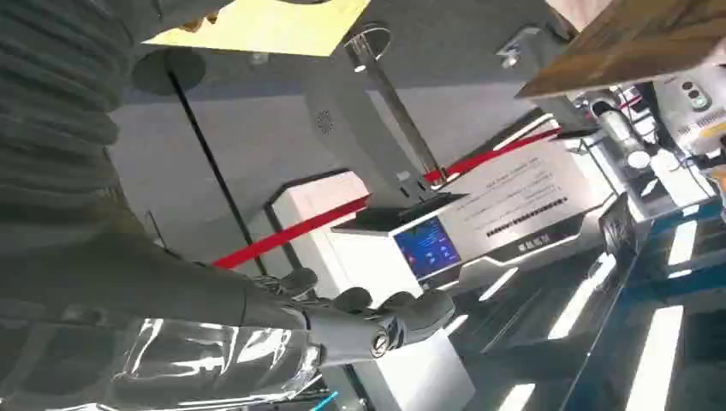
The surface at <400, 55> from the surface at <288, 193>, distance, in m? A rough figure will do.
That's roughly 1.79 m.
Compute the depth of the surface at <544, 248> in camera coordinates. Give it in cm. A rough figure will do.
695 cm from the camera.
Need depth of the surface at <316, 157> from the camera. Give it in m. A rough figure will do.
That's 3.40 m.
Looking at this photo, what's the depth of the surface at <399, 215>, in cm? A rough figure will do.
Maybe 129 cm.
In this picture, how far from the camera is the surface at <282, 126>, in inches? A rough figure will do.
99 in, roughly.
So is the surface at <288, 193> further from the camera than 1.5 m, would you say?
Yes.
